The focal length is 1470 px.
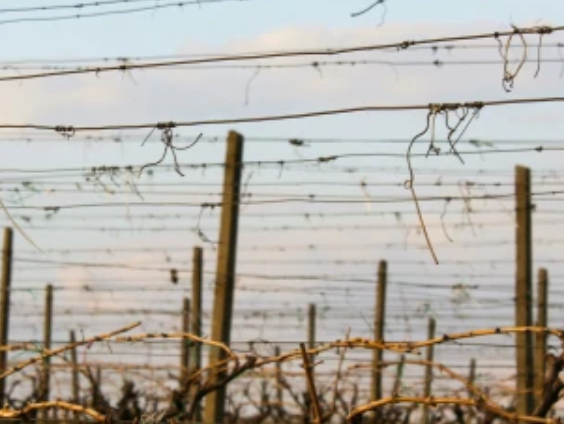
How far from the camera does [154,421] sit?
211 inches

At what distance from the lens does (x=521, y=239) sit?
14378 millimetres

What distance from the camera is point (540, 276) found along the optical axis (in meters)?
16.7

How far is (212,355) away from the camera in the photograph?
10921mm

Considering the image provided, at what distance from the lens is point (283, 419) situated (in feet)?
66.4

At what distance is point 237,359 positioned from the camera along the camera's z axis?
527 cm

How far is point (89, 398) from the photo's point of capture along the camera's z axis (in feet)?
54.3

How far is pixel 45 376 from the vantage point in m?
13.3

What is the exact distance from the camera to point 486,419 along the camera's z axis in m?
17.6
